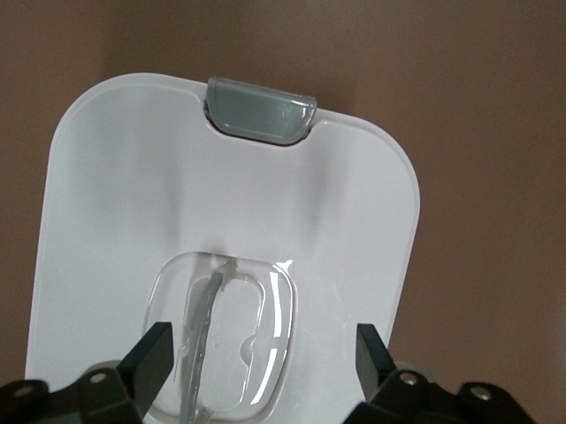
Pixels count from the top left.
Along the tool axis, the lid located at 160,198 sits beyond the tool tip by 0.050 metres.
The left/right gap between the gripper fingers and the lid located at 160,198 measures 0.066 metres to the left.
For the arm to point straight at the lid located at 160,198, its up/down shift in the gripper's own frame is 0.069 metres up.
